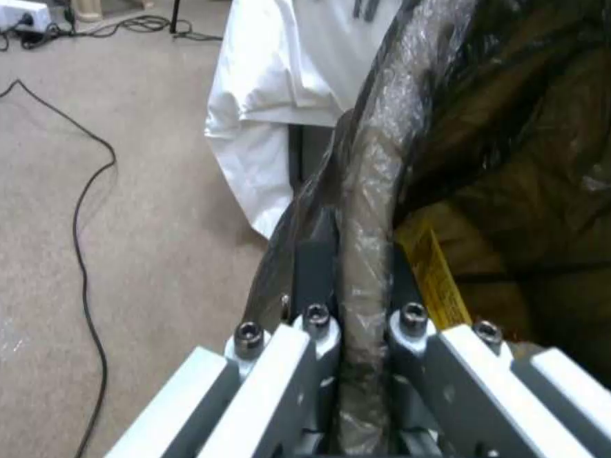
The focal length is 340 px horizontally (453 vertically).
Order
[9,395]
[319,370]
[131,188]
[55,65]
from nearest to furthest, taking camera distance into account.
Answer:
[319,370] < [9,395] < [131,188] < [55,65]

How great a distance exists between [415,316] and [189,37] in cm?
161.6

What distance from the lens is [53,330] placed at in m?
0.567

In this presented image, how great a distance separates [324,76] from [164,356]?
1.509 ft

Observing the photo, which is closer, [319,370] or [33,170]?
[319,370]

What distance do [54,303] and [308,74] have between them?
1.814ft

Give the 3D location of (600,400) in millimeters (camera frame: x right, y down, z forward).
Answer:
(64, 28, 71)

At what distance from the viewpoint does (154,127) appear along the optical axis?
996 millimetres

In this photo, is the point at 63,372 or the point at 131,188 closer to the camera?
the point at 63,372

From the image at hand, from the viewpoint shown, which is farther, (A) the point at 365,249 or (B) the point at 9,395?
(B) the point at 9,395

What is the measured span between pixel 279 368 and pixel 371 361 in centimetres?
3.2

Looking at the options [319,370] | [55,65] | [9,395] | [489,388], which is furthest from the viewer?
[55,65]

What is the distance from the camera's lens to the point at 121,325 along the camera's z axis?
0.582m

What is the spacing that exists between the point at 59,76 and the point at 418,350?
143.2 centimetres

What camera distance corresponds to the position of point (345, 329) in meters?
0.102

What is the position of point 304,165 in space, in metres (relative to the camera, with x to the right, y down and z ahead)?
(-0.002, -0.119, 0.847)

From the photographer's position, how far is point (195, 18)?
64.97 inches

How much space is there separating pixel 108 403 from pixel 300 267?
1.669ft

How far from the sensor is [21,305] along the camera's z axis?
594mm

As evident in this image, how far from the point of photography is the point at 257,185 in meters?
0.671

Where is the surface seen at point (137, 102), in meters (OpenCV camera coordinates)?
(-0.534, -0.303, 1.083)

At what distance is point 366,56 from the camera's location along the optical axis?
1.864 ft

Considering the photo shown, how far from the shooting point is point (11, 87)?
3.531 feet
